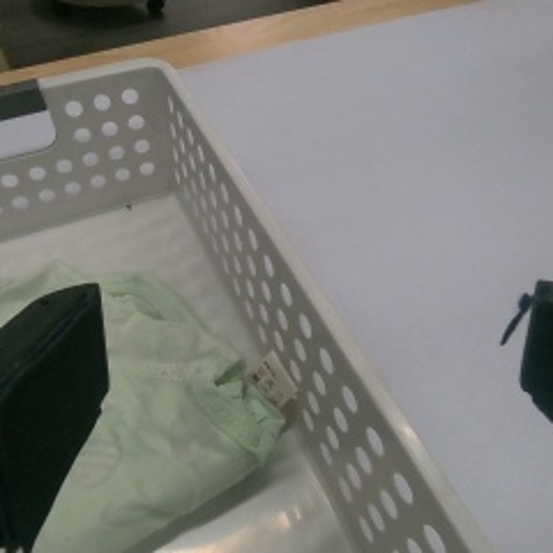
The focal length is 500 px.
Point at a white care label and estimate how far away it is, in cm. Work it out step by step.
Location: (268, 376)
Opposite edges: (258, 364), (292, 398)
Size in pixels = √((292 - 258)² + (398 - 364)²) = 48 px
Actual size ≈ 2.1 cm
Distance from the camera = focal length · actual size / size in pixels = 500 · 2.1 / 48 = 21.9 cm
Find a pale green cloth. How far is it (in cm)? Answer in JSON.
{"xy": [187, 429], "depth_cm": 19.2}
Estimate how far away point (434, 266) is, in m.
0.281
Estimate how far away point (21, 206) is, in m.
0.281
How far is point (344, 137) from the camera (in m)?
0.352
